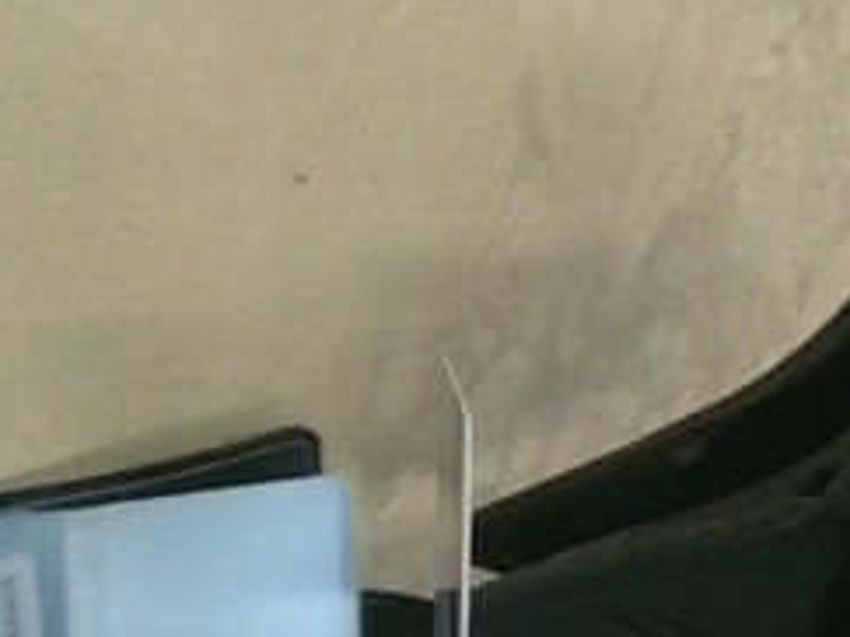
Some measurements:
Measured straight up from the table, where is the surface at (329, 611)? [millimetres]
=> It's 19 mm up.
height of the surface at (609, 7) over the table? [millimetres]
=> Its height is 0 mm.
